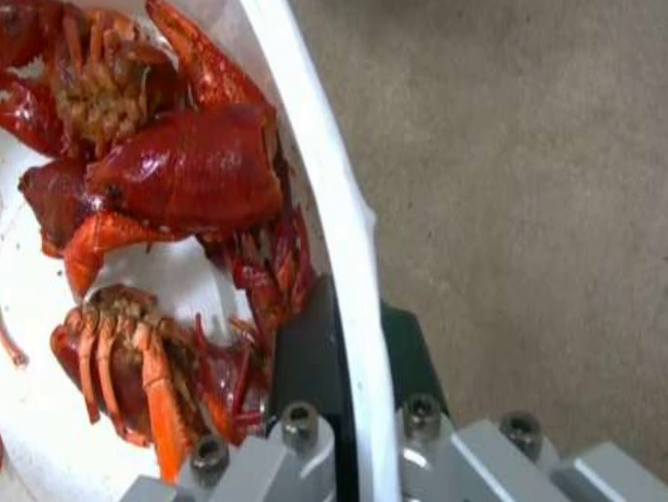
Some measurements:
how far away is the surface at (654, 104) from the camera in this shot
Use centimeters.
The camera is 65.1 centimetres from the surface at (654, 104).
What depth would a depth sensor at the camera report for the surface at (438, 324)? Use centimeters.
I'd say 73.8 centimetres.
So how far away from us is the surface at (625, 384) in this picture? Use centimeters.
About 65.6 centimetres.
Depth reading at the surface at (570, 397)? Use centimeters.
Its depth is about 67.6 centimetres.
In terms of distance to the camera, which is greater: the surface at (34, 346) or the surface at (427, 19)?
That's the surface at (427, 19).
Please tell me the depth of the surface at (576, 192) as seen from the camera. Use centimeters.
It's about 67.9 centimetres away.
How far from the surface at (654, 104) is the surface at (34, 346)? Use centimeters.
My estimate is 74.0 centimetres.
